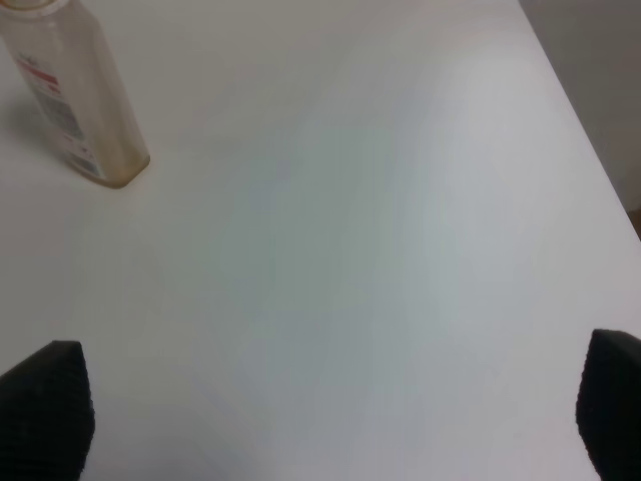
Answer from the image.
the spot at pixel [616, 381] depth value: 11.0 cm
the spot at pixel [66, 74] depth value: 34.3 cm
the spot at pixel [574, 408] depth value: 32.9 cm
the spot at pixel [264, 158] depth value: 43.9 cm
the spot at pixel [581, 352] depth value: 34.8 cm
